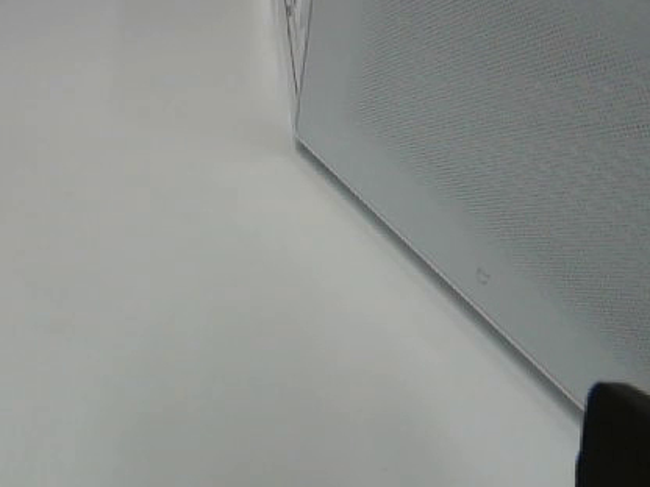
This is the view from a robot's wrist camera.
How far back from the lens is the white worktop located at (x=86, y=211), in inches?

18.2

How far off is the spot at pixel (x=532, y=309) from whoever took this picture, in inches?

16.1

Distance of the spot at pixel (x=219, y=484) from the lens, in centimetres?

35.6

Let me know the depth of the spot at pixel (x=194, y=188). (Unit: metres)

0.490

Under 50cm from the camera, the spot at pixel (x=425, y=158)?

Yes

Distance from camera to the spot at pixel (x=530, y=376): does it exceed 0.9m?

No

